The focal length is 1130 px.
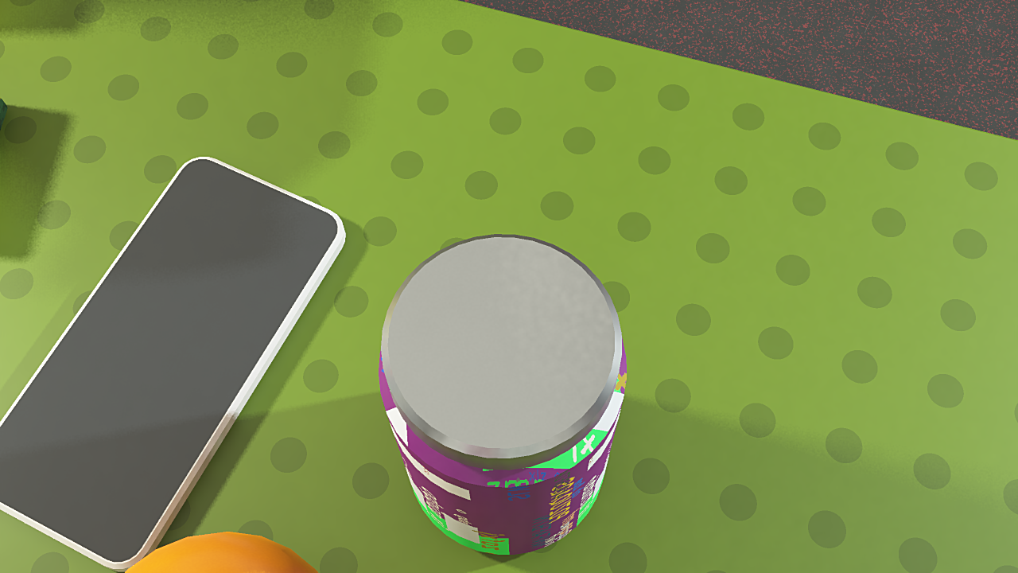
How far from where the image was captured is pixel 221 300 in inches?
16.43

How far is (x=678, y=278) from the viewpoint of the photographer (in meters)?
0.43

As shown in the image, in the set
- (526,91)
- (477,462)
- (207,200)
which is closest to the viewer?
(477,462)

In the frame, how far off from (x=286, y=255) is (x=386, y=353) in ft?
0.47

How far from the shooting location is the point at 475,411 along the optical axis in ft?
0.94

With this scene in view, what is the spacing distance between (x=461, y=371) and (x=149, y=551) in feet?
0.52

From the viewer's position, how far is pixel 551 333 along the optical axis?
29.5 centimetres

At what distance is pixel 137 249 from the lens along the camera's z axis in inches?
16.79

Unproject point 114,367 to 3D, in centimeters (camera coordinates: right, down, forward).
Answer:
(-14.2, 2.9, 40.7)

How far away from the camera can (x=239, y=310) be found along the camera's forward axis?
416mm

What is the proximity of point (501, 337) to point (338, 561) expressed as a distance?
134mm

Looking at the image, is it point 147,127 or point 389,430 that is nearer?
point 389,430

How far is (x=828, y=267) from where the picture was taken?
430mm

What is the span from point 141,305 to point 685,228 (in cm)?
20.7

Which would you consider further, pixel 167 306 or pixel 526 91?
pixel 526 91

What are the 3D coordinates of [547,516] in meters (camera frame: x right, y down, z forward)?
(0.012, 0.069, 0.340)

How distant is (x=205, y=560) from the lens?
1.053ft
